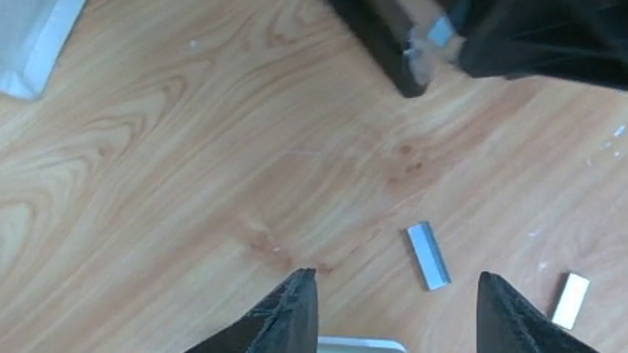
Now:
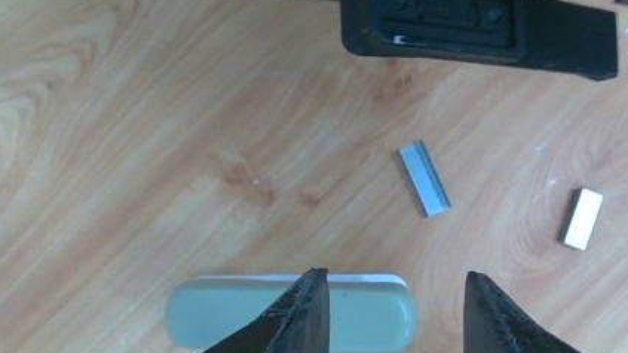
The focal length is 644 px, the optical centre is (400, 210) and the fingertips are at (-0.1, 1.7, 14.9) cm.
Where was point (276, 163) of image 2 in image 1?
[296, 234]
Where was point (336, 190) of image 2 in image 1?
[347, 261]
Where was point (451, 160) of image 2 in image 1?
[453, 240]
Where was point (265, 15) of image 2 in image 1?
[295, 103]
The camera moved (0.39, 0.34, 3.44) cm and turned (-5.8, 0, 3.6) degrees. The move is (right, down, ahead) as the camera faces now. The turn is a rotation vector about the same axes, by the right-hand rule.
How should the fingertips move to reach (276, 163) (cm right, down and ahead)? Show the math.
Same point in image 1: (296, 234)
Lens distortion: small
With the camera's turn undone = (296, 234) rotated by (5.8, 0, -3.6) degrees = (296, 175)
Disparity in x = 296 − 276 = 20 px
Pixels from centre = 296 − 400 = -104 px
Depth = (focal length × move right − pixels from centre × move ahead) / disparity = (644 × 0.39 − (-104) × 3.44) / 20 = (251.16 − (-357.76)) / 20 = 608.92 / 20 = 30.4 cm
Right of the camera = (x − centre x) × depth / focal length = (276 − 400) × 30.4 / 644 = -5.9 cm
Down from the camera = (y − centre y) × depth / focal length = (163 − 210) × 30.4 / 644 = -2.2 cm
Offset = (right, down, depth) − fingertips = (-5.9, -2.2, 30.4) − (-0.1, 1.7, 14.9) = (-5.8, -3.9, 15.5) cm
If I closed now, would that point be between the fingertips? no
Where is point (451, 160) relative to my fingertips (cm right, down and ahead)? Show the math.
Same point in image 1: (453, 240)
Lens distortion: small
With the camera's turn undone = (453, 240) rotated by (5.8, 0, -3.6) degrees = (453, 171)
Disparity in y = 171 − 160 = 11 px
Pixels from centre = 171 − 210 = -39 px
Depth = (focal length × move down − pixels from centre × move ahead) / disparity = (644 × 0.34 − (-39) × 3.44) / 11 = (218.96 − (-134.16)) / 11 = 353.12 / 11 = 32.1 cm
Right of the camera = (x − centre x) × depth / focal length = (451 − 400) × 32.1 / 644 = 2.5 cm
Down from the camera = (y − centre y) × depth / focal length = (160 − 210) × 32.1 / 644 = -2.5 cm
Offset = (right, down, depth) − fingertips = (2.5, -2.5, 32.1) − (-0.1, 1.7, 14.9) = (2.6, -4.2, 17.2) cm
If I closed now, would that point be between the fingertips? no
